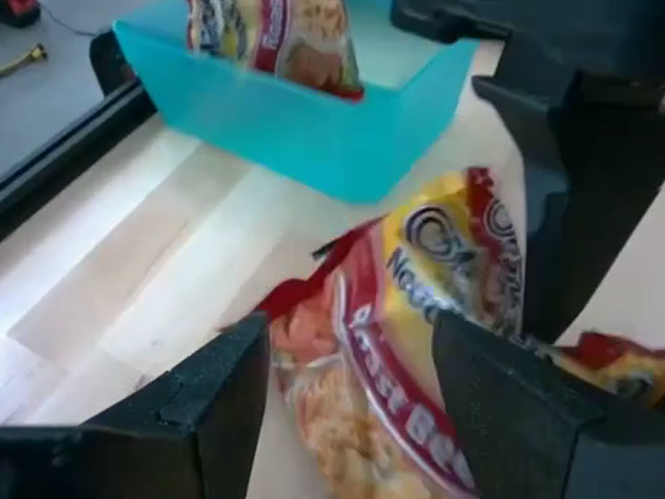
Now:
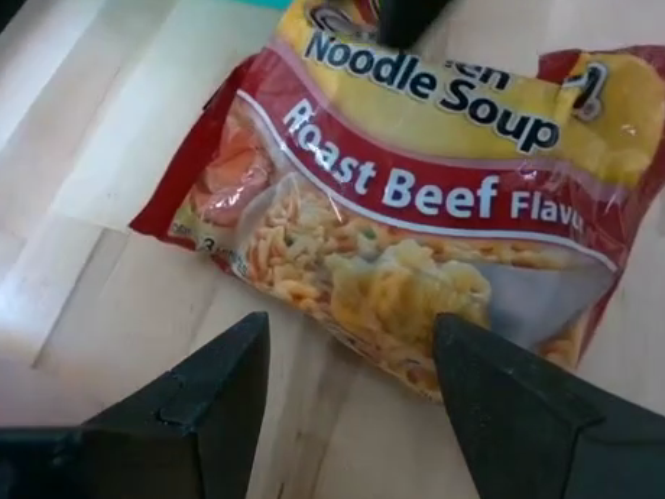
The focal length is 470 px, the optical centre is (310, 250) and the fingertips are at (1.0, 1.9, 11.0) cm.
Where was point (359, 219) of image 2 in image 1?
[383, 431]
